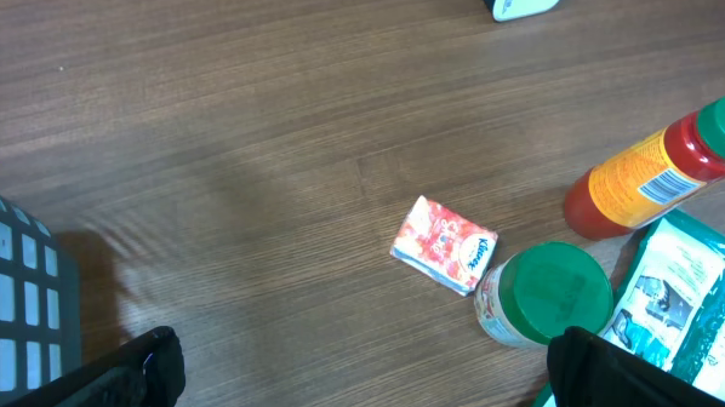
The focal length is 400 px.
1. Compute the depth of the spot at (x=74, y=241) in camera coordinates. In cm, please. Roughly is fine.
33cm.
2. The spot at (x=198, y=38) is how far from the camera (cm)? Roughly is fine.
41cm.
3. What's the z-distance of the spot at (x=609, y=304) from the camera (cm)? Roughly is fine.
24cm.
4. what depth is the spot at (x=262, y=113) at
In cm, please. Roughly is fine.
38cm.
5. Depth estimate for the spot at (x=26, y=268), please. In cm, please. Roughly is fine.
25cm.
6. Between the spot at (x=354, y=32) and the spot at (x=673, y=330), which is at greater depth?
The spot at (x=354, y=32).
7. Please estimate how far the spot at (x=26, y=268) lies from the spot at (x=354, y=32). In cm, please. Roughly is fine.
35cm.
